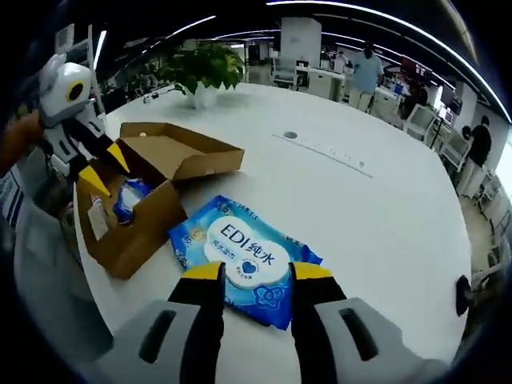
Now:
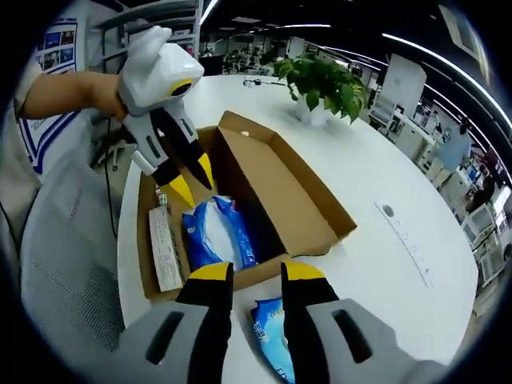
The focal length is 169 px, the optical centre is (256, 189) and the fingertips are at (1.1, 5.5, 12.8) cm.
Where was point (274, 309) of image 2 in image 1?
[186, 233]
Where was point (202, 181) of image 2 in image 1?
[115, 167]
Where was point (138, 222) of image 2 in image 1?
[80, 221]
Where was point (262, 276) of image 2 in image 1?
[162, 208]
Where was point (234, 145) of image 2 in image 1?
[134, 144]
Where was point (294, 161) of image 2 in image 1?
[186, 136]
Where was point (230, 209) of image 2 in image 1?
[140, 184]
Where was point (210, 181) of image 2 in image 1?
[122, 163]
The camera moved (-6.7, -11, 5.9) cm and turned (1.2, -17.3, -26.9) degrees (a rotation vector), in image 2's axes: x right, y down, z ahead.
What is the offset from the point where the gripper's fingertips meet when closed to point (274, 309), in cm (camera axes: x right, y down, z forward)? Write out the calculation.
Match in image 1: (186, 233)
Lens distortion: too large to triangulate
Estimated depth ≈ 15.9 cm
Right of the camera ≈ 2.1 cm
Down from the camera ≈ 14.0 cm
Offset = (right, down, depth) - fingertips = (2.1, 14.0, 15.9) - (1.1, 5.5, 12.8) = (1.0, 8.5, 3.1) cm
Between the fingers? no
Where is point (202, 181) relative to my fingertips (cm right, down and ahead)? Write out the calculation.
Match in image 1: (115, 167)
Lens distortion: too large to triangulate
Estimated depth ≈ 22.1 cm
Right of the camera ≈ -7.3 cm
Down from the camera ≈ -1.1 cm
Offset = (right, down, depth) - fingertips = (-7.3, -1.1, 22.1) - (1.1, 5.5, 12.8) = (-8.4, -6.6, 9.3) cm
Between the fingers? no
